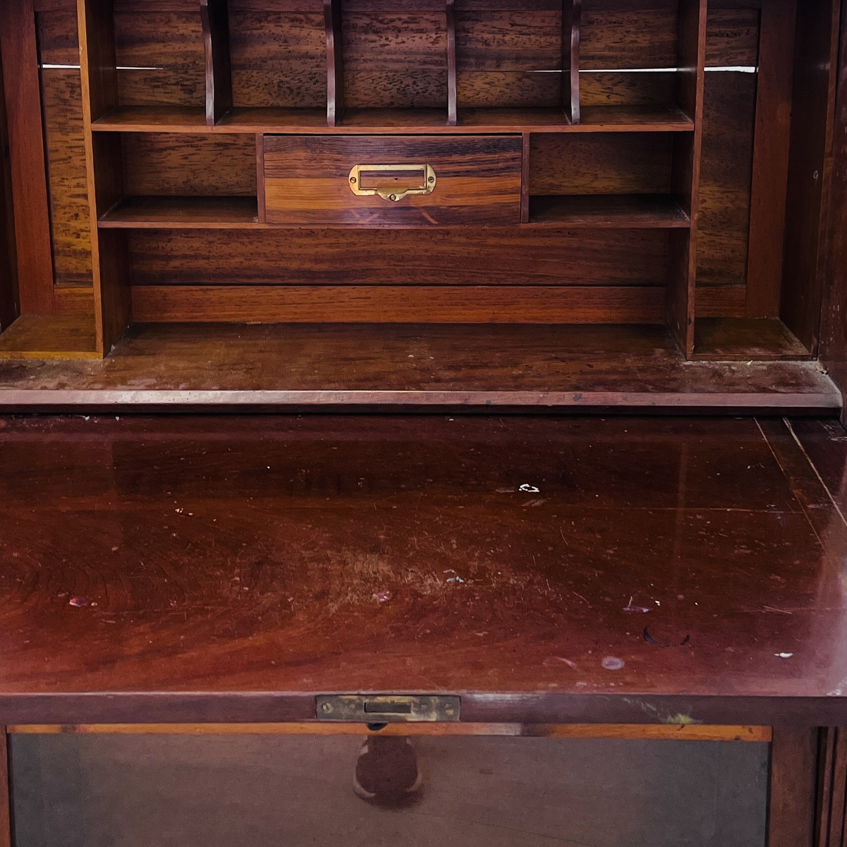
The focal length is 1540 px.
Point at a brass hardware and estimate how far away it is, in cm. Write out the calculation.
Pixel: (386, 707)
Edges: (316, 707), (461, 707)
Span in the image = 461 - 316 = 145 px
True span ≈ 7.8 cm
Distance = focal length · true span / span in the image = 1540 · 7.8 / 145 = 82.8 cm
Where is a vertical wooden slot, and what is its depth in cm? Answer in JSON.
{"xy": [688, 165], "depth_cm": 119.0}
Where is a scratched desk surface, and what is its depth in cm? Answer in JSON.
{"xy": [378, 577], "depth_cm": 92.1}
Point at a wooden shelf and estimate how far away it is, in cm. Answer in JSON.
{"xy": [392, 371], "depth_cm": 119.0}
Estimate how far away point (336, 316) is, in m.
1.307
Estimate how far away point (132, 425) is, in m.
1.141
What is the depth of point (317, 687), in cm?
82.2
